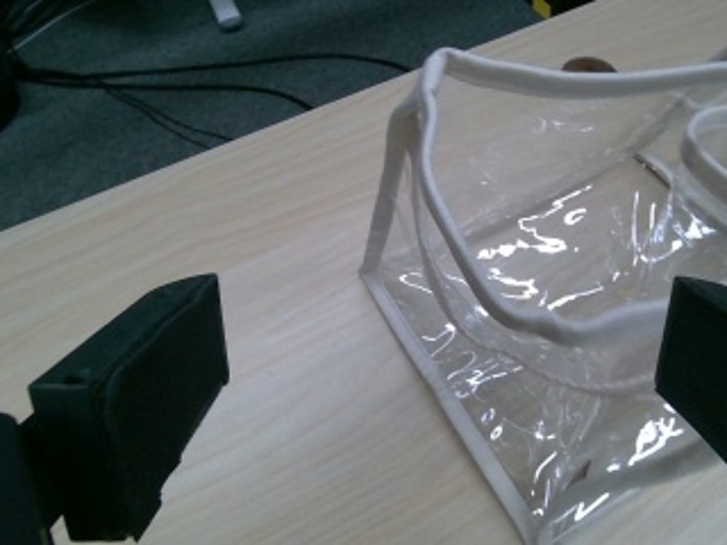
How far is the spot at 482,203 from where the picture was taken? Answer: 0.364 metres.
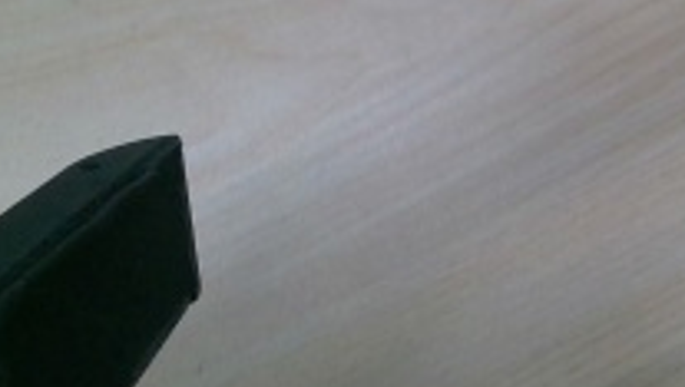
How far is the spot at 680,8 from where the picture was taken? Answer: 0.150 metres.
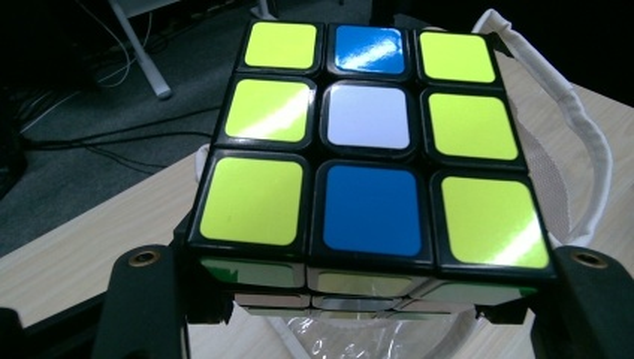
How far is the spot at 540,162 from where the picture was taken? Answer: 0.228 metres.
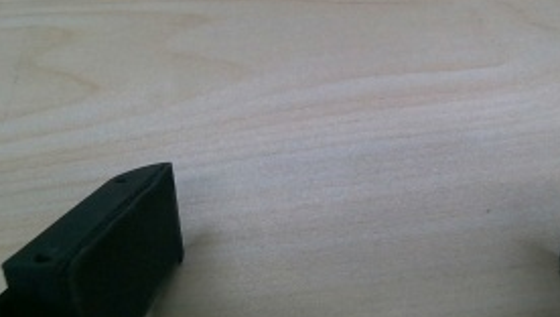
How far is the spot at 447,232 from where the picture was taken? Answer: 0.097 metres.
